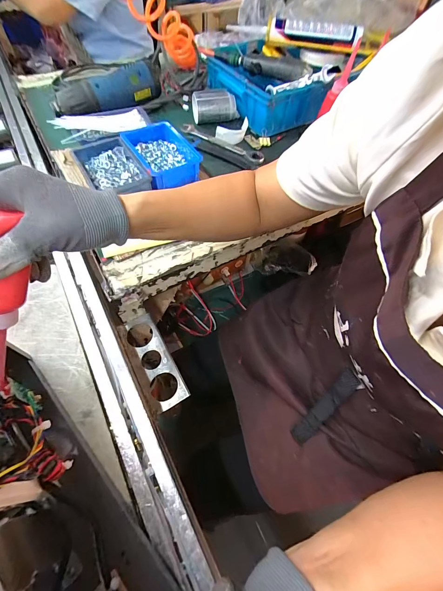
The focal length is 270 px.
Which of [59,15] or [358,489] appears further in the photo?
[59,15]

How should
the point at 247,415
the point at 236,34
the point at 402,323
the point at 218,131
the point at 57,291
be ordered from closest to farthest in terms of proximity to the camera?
the point at 402,323, the point at 57,291, the point at 247,415, the point at 218,131, the point at 236,34

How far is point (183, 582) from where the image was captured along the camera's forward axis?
0.825 feet

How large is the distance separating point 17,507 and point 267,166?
0.43m

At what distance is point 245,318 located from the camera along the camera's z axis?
0.57 meters

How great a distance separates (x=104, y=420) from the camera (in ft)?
1.04

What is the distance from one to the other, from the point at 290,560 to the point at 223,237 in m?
0.33

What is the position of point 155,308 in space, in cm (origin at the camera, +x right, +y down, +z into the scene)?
(-13.0, 2.6, 54.1)

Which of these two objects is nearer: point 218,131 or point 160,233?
point 160,233

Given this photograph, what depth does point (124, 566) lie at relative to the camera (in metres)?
0.25

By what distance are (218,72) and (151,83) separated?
16.2cm

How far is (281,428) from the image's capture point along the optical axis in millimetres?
468

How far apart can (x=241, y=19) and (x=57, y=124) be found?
2.049ft

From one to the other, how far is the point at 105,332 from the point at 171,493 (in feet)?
0.71

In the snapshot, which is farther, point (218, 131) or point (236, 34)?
point (236, 34)

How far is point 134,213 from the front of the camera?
260mm

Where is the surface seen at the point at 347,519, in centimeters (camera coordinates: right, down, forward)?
(11.9, 21.2, 26.0)

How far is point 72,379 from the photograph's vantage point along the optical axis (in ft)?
1.11

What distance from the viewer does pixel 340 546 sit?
232mm

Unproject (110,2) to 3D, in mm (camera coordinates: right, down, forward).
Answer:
(-339, -896, 838)

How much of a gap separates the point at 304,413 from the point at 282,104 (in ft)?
2.04

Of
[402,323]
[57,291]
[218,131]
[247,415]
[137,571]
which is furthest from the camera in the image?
[218,131]

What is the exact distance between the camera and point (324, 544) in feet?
0.78
